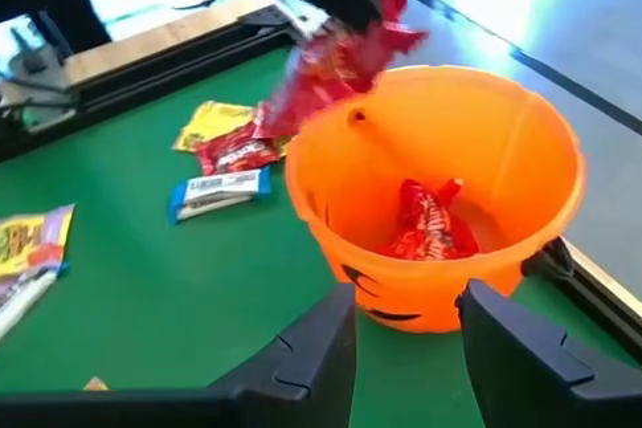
Say whether the red candy packet at pixel (434, 237) is less than 460 mm from the pincer tips. Yes or no?
Answer:
yes
Along the line the hand is pointing, how far ahead of the fingertips does the orange bucket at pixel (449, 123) lie, in mm?
Answer:
251 mm
If the hand keeps moving straight where it points, how far until the fingertips are level with the yellow packet at pixel (23, 245), in mm?
Answer:
272 mm
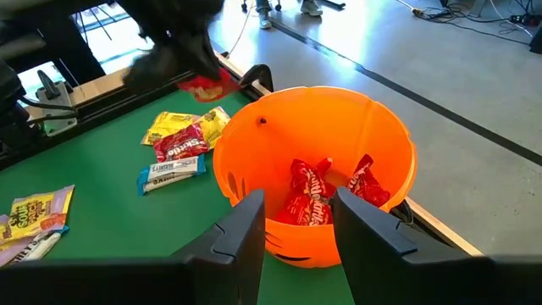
Say whether the red candy packet at pixel (181, 145) is less than 700 mm from the pincer tips. Yes or no?
Answer:
yes
Along the line the hand is pointing, how far ahead of the fingertips does the yellow packet at pixel (213, 121) lie, in mm?
Answer:
360 mm
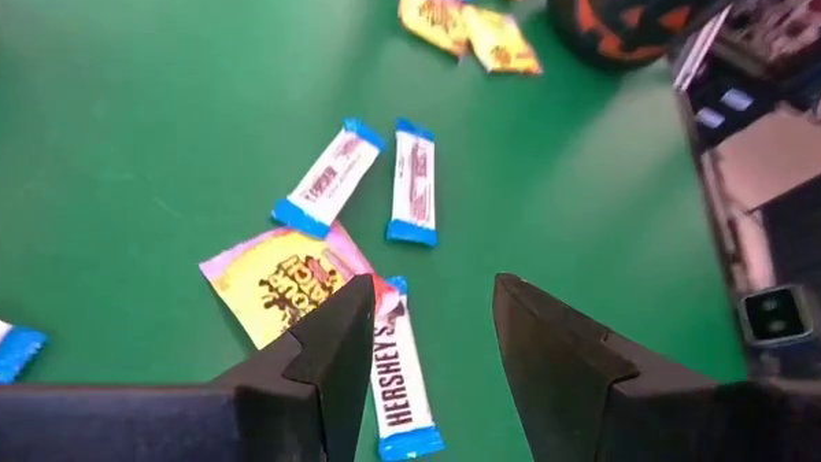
Say whether the yellow packet at pixel (503, 51) is less than 800 mm from the pincer tips. Yes or no?
Answer:
yes
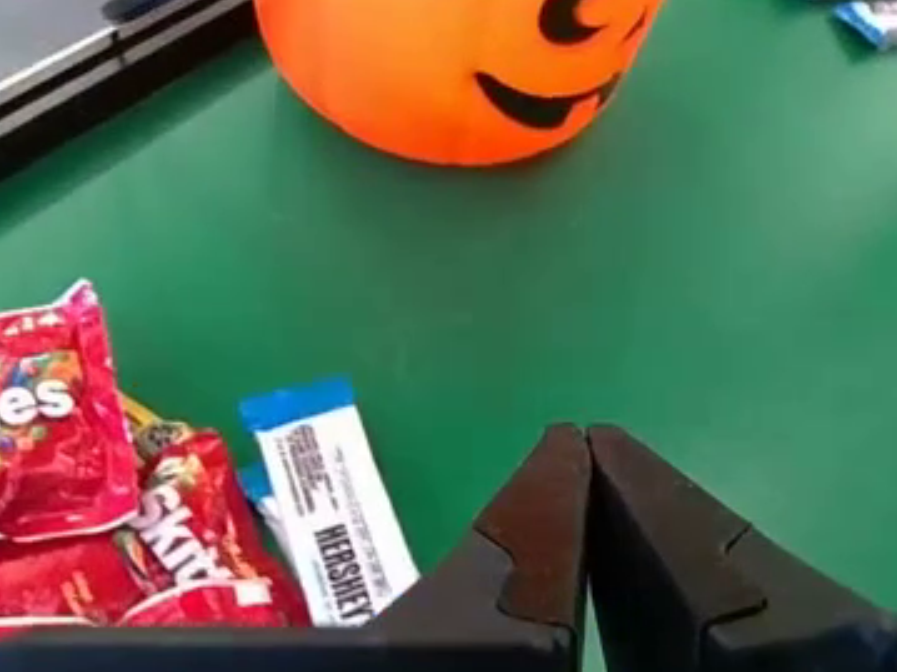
Say whether the orange bucket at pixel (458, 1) is less than 360 mm from the pincer tips. Yes or no?
Answer:
yes
